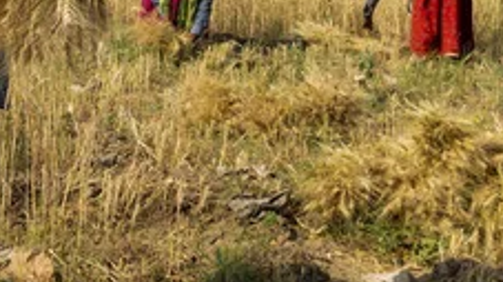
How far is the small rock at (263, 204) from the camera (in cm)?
382.4
